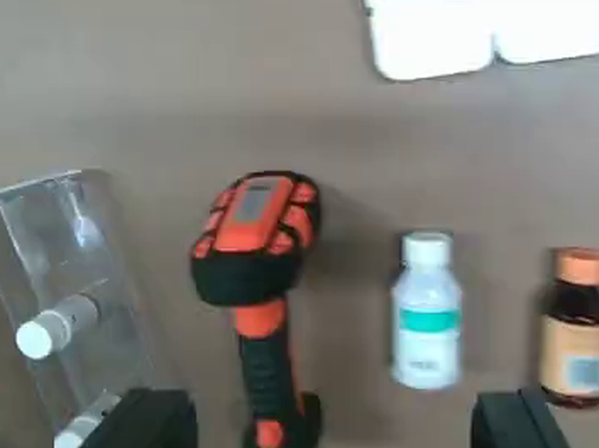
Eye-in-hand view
- Splitting the image with a vertical line between the barcode scanner and the brown medicine bottle at (x=577, y=315), is the barcode scanner in the right or left part?
- left
- Quick one: tapping the white bottle at (x=427, y=295) to move it farther from the barcode scanner. left or right side, as seen in the image?
- left
- If the wrist camera were aimed at the brown medicine bottle at (x=577, y=315), which way should it pan to aim at the white bottle at (x=427, y=295), left or right?
- left
